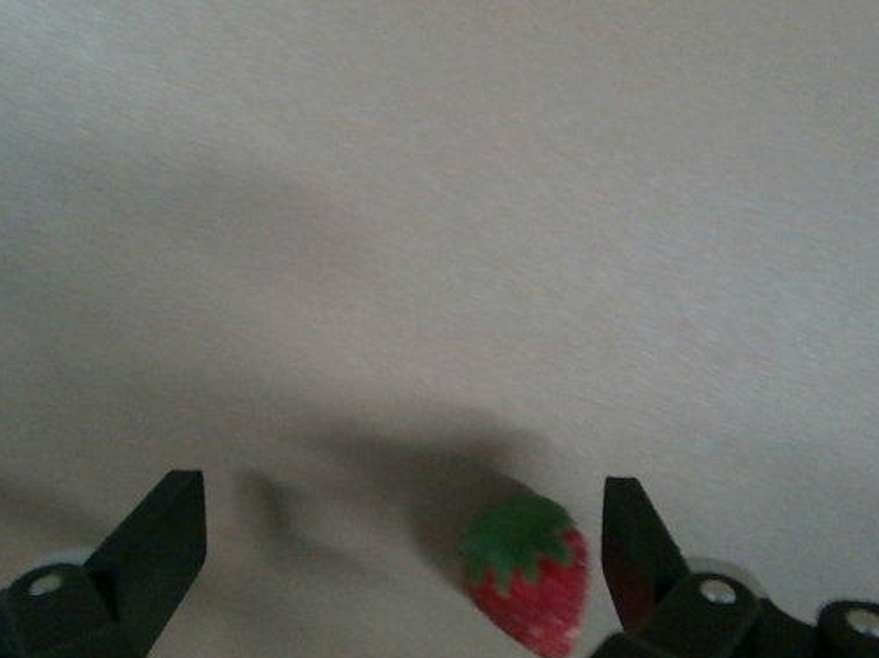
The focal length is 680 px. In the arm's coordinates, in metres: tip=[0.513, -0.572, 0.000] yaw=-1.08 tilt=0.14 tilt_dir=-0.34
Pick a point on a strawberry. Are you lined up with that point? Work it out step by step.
Strawberry: pixel (525, 547)
Spot straight below the gripper: (404, 506)
Gap right in the image ≈ 0.026 m
Gap up in the image ≈ -0.002 m
Image right, in the arm's axes = (cos(yaw), sin(yaw)) = (cos(-1.08), sin(-1.08)) = (0.471, -0.882)
Image up, in the arm's axes = (-sin(yaw), cos(yaw)) = (0.882, 0.471)
Move = gap right × image right + gap up × image up = 0.026 × (0.471, -0.882) + (-0.002) × (0.882, 0.471) = (0.010, -0.024) m
Goal = tip + move = (0.513, -0.572) + (0.010, -0.024) = (0.523, -0.596) m
Length of the move = √(0.010² + (-0.024)²) = 0.026 m
Lined up (within 0.02 m)? 0.026 ≥ 0.02, so no
